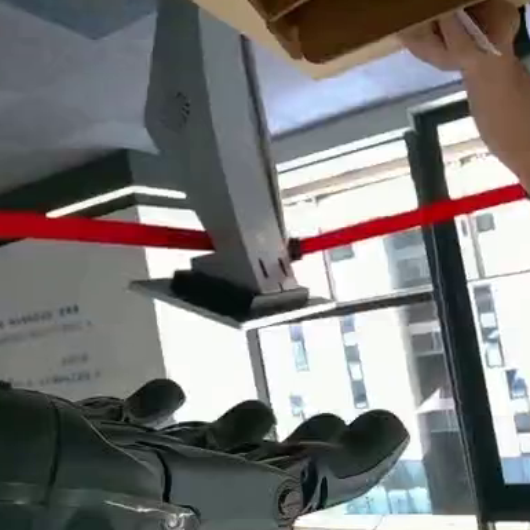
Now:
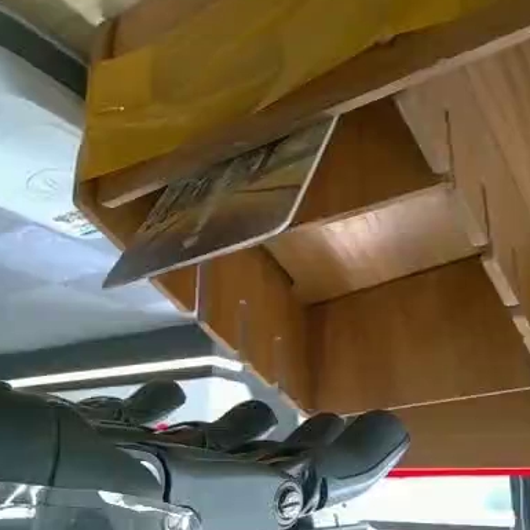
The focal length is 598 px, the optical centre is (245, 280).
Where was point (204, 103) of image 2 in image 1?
out of view
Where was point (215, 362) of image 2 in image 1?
[138, 190]
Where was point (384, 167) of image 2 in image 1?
out of view
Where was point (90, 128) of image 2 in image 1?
out of view
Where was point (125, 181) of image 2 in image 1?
out of view
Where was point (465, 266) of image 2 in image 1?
out of view
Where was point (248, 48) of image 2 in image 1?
out of view
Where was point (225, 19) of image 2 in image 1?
out of view
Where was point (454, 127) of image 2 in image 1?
out of view
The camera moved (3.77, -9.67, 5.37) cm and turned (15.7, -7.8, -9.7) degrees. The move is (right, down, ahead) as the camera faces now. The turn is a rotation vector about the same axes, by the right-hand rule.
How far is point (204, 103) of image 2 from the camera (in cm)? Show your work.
Match in image 1: out of view, so can't triangulate
Depth by eye ≈ 15.5 cm
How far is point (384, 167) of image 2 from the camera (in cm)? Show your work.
Match in image 1: out of view, so can't triangulate
Depth by eye ≈ 14.6 cm
